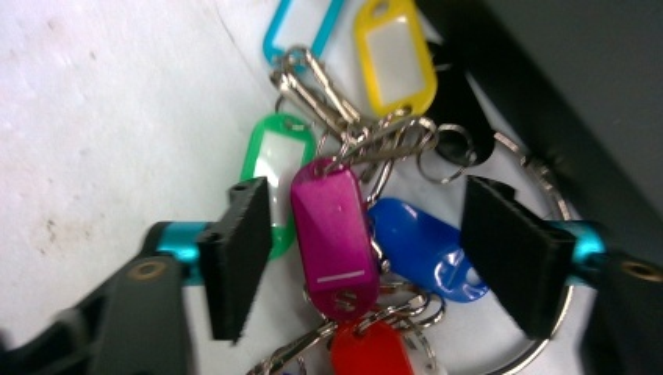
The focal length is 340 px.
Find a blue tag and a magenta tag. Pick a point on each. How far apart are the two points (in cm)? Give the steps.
Blue tag: at (422, 246), depth ≈ 10.6 cm
Magenta tag: at (332, 235), depth ≈ 10.0 cm
Offset in the image plane ≈ 2.8 cm
Depth offset = 10.6 − 10.0 = 0.6 cm
Straight-line distance = √(offset in the image plane² + depth offset²) = √(2.8² + 0.6²) = 2.9 cm
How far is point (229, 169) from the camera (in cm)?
11.8
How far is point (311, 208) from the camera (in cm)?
10.2
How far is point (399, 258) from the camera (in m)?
0.11
